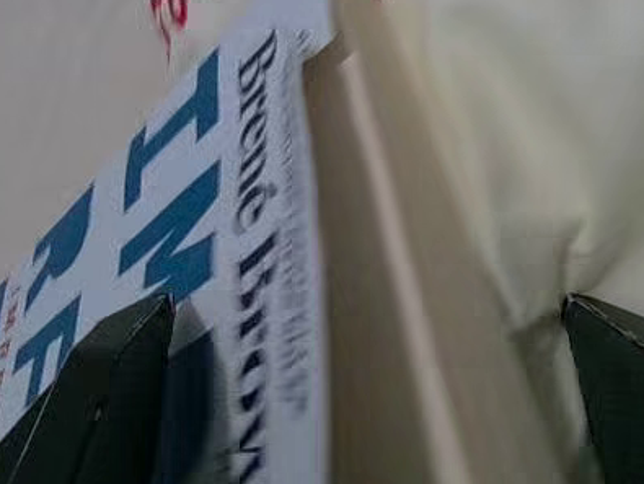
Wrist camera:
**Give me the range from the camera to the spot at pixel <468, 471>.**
About 8.6 cm

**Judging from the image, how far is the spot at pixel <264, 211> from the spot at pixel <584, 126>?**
About 5.4 cm

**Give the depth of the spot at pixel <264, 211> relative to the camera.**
About 10.5 cm

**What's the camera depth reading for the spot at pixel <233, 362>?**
About 10.1 cm

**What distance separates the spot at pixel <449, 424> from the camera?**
About 9.0 cm

